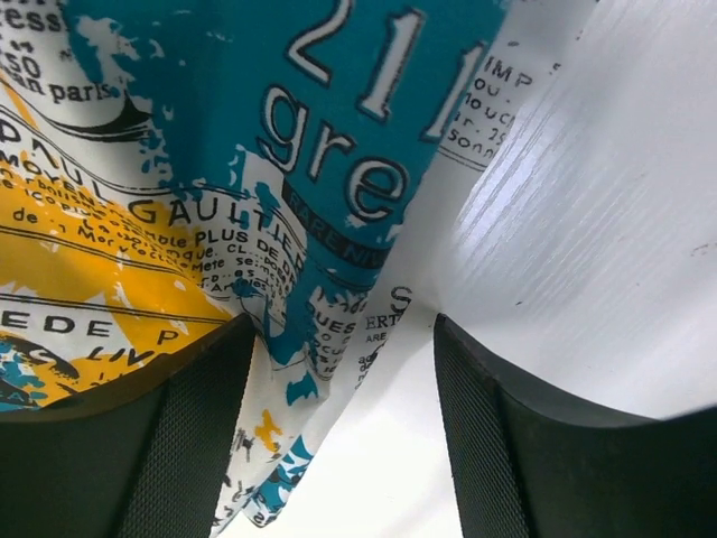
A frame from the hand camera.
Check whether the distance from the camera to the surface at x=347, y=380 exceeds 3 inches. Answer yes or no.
Yes
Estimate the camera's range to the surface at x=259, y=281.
5.2 inches
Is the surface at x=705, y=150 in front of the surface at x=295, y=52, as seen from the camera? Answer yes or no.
No
